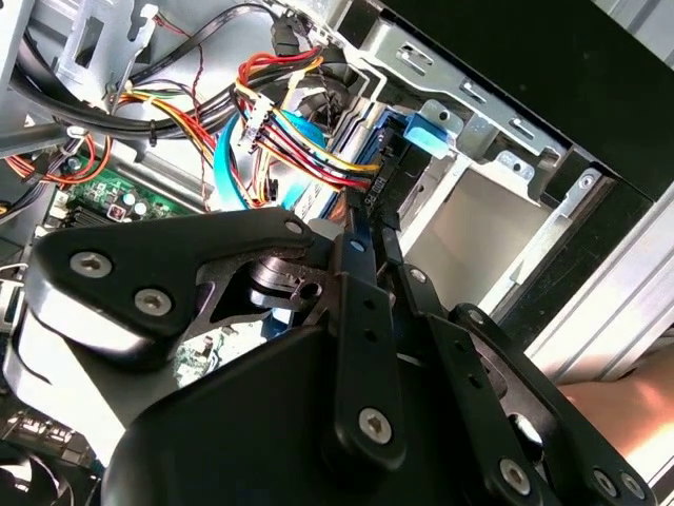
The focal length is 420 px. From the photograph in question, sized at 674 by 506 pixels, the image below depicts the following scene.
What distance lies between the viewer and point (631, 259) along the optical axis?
0.360 m

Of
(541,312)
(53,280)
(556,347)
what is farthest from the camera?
(556,347)

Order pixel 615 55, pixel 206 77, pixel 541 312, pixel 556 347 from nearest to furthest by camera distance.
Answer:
pixel 615 55
pixel 541 312
pixel 206 77
pixel 556 347

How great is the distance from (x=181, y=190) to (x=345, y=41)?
21.5cm

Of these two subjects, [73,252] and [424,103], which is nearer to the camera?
[73,252]

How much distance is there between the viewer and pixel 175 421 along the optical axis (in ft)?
0.193

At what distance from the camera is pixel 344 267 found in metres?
0.108

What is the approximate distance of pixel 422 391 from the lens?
0.085 metres

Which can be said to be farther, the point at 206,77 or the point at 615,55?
the point at 206,77

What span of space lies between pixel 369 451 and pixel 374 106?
0.501 feet

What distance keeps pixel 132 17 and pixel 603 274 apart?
40.3 cm

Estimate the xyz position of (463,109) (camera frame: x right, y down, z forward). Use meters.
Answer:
(0.049, -0.054, 0.158)

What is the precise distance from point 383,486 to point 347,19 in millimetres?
129

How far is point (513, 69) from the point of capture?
134 millimetres

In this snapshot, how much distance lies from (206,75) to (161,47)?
0.111 feet

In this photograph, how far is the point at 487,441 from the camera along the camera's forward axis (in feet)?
0.232

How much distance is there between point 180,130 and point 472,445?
238 millimetres

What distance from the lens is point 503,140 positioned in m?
0.162

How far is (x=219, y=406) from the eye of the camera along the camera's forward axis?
64 millimetres

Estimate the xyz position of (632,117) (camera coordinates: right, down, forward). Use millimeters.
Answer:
(102, -46, 142)

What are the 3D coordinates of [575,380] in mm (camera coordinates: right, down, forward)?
(237, 127, 407)

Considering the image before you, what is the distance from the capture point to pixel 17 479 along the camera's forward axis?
30.6 centimetres

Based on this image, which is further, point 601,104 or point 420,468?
point 601,104
